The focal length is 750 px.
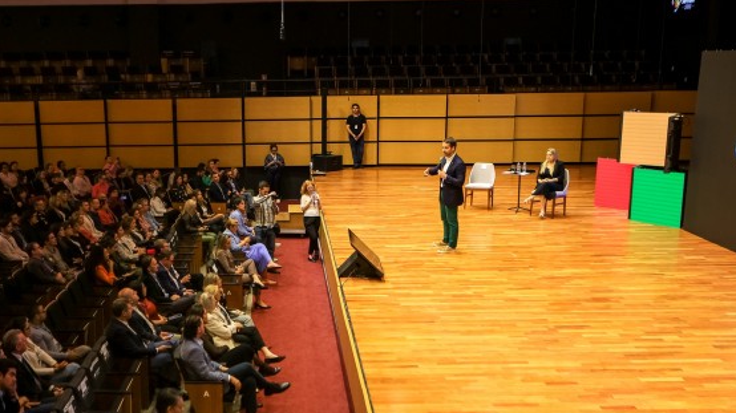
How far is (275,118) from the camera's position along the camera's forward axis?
16085 millimetres

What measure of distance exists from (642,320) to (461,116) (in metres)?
9.48

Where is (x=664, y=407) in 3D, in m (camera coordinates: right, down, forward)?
(2.02, 1.37, 5.21)

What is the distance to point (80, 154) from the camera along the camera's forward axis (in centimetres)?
1593

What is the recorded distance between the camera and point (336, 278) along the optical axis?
26.0 ft

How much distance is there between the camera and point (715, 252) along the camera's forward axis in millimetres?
9300

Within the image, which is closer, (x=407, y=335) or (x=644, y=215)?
(x=407, y=335)

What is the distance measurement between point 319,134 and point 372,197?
13.1 ft

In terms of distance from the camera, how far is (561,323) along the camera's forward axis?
672 cm

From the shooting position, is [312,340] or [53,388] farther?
[312,340]

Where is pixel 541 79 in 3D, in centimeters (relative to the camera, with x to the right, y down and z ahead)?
(404, -298, 1792)

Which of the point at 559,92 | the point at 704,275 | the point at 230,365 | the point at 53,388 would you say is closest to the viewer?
the point at 53,388

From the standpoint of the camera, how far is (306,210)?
1113cm

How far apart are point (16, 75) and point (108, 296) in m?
12.1

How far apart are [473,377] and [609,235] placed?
5.02 m

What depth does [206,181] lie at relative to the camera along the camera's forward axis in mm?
13847

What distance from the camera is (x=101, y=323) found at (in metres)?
7.33

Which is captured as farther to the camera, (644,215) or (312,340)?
(644,215)

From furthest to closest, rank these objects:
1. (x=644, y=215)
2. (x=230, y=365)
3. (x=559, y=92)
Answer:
(x=559, y=92) → (x=644, y=215) → (x=230, y=365)

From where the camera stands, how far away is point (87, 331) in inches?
274

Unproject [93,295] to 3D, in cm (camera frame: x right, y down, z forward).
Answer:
(-296, 96, 784)

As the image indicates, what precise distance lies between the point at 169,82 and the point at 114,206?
5.28m

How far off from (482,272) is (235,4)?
44.6ft
